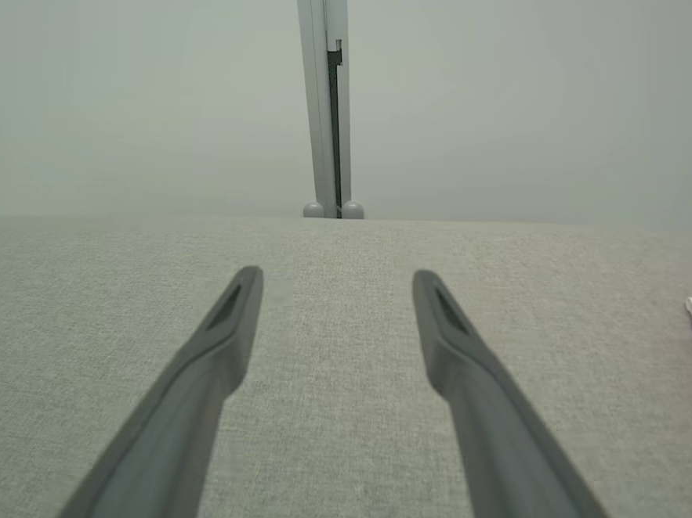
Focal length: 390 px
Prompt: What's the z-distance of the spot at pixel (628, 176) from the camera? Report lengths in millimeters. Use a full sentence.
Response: The camera sees the spot at pixel (628, 176) at a depth of 590 mm.

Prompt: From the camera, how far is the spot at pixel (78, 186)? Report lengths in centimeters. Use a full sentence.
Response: Looking through the camera, the spot at pixel (78, 186) is about 73.6 cm away.

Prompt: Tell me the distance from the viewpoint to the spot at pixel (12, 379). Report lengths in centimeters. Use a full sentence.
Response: In this image, the depth of the spot at pixel (12, 379) is roughly 21.8 cm.

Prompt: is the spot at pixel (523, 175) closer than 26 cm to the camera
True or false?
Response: false

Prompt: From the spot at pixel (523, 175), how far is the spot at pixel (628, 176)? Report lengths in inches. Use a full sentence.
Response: The direct distance between the spot at pixel (523, 175) and the spot at pixel (628, 176) works out to 6.2 in.

